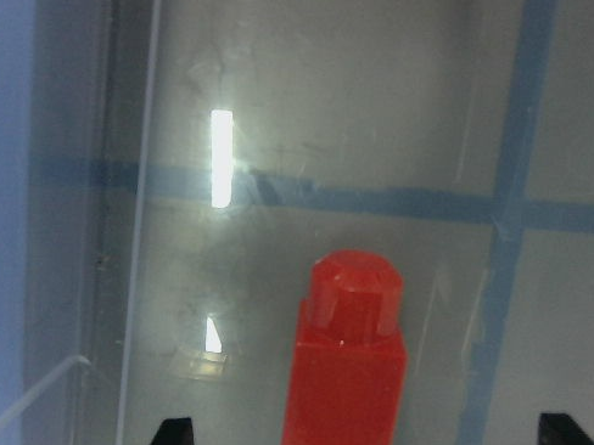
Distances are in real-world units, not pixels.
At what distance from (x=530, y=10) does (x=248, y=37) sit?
8.3 cm

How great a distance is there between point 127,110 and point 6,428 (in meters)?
0.104

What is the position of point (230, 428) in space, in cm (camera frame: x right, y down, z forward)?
(-2.4, 7.4, 20.3)

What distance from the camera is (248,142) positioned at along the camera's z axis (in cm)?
17.6

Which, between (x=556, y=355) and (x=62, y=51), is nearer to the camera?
(x=62, y=51)

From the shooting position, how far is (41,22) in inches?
5.90

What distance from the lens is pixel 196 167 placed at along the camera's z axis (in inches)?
7.06

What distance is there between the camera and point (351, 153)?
0.176 meters

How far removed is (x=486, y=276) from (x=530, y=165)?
3.9 cm

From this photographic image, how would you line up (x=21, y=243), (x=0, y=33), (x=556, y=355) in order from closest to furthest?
(x=0, y=33) → (x=21, y=243) → (x=556, y=355)

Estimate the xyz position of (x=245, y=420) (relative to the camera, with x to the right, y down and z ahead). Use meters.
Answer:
(-0.018, 0.071, 0.202)

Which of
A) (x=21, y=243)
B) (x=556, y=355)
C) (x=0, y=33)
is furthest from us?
(x=556, y=355)

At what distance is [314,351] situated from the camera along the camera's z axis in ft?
0.505

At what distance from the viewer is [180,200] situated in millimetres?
182

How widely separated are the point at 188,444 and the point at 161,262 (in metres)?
0.065

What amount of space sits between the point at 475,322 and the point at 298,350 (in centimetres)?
6.8

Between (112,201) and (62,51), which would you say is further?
(112,201)

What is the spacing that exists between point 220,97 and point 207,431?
0.118 meters

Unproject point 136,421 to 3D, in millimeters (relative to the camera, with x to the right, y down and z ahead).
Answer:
(-57, 71, 204)

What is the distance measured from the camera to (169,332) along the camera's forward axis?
0.638 feet

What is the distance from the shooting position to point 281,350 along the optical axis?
7.66 inches

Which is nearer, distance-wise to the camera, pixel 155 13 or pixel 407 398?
pixel 155 13

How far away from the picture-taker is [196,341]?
7.68 inches
